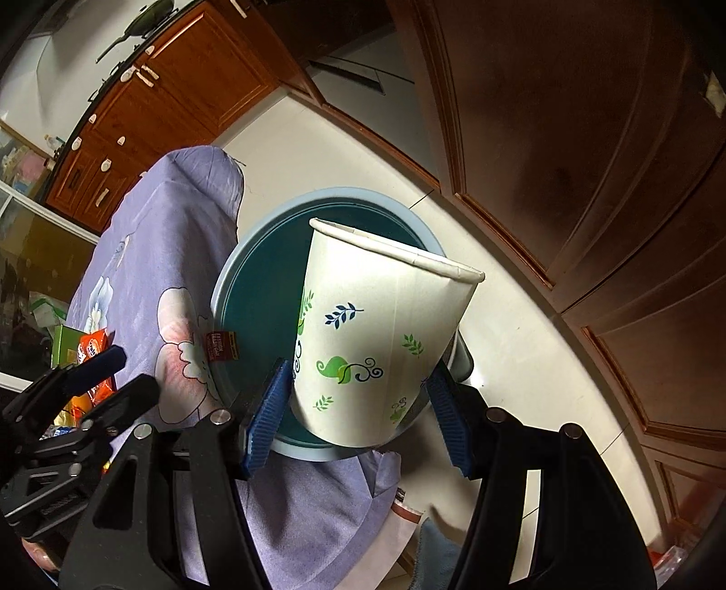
From the lens, the surface at (304, 135) is about 996 millimetres away.
Of the surface at (179, 265) and the surface at (299, 485), the more remote from the camera is the surface at (179, 265).
The estimated depth of the surface at (392, 56) from the camera is 313 millimetres.
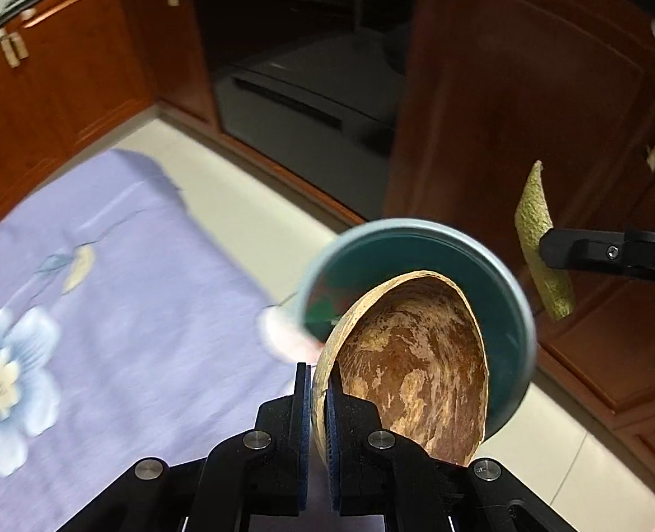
From the lens, the surface at (126, 314) is about 233 millimetres away.
Of the surface at (282, 217) and the surface at (345, 164), the more remote from the camera is the surface at (282, 217).
The estimated depth of the surface at (52, 388) from the camera is 195 millimetres.
